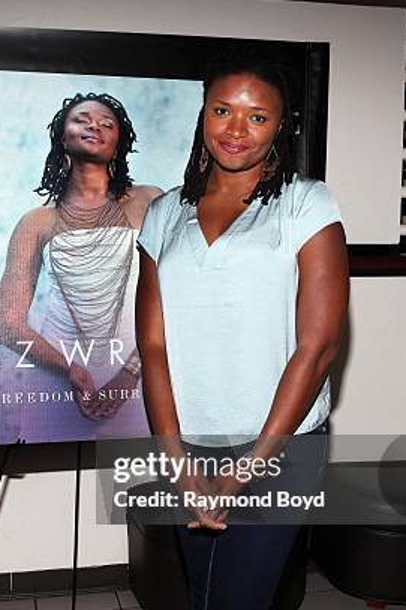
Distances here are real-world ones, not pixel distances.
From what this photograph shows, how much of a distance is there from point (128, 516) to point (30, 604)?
453 mm

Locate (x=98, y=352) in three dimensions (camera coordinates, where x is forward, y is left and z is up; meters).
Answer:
(2.35, 0.28, -0.13)

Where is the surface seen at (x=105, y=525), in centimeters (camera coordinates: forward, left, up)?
(307, 35, -78)

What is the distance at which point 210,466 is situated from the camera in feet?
6.05

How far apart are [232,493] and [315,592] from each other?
145cm

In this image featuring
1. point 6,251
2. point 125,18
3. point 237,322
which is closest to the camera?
point 237,322

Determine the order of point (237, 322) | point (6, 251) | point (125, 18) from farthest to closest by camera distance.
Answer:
point (125, 18) → point (6, 251) → point (237, 322)

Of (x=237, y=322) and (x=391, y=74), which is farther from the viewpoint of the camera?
(x=391, y=74)

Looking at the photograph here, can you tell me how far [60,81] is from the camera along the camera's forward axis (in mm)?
2336

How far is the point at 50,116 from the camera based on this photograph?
7.63 ft

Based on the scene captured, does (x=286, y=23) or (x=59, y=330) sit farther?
(x=286, y=23)

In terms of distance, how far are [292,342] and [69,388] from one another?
78 centimetres

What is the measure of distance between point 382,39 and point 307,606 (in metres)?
1.95

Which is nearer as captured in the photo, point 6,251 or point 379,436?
point 6,251

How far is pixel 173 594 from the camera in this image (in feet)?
8.92

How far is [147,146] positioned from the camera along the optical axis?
236 centimetres

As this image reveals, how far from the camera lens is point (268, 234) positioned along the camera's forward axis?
5.85ft

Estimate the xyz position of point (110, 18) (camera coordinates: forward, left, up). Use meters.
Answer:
(2.77, 0.29, 0.90)

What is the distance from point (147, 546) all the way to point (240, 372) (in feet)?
3.81

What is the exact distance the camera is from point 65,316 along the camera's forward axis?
2.31 metres

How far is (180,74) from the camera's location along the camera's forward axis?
2.76m

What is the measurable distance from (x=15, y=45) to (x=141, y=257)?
3.44ft

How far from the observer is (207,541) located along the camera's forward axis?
1.82 metres
